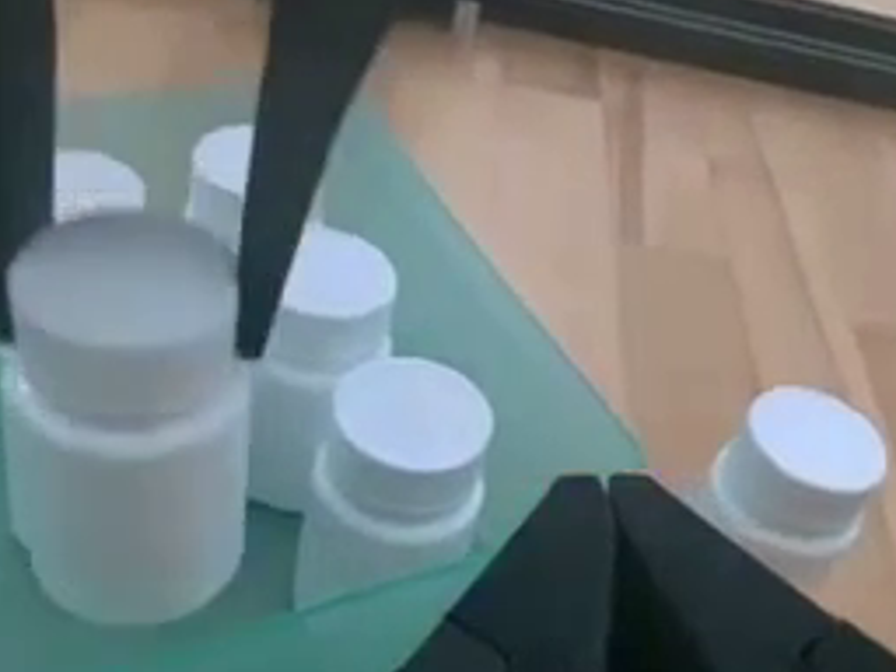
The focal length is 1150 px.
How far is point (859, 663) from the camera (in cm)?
7.2
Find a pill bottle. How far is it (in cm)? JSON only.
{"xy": [124, 407], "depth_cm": 18.3}
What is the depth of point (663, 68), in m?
0.581
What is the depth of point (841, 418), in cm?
29.0
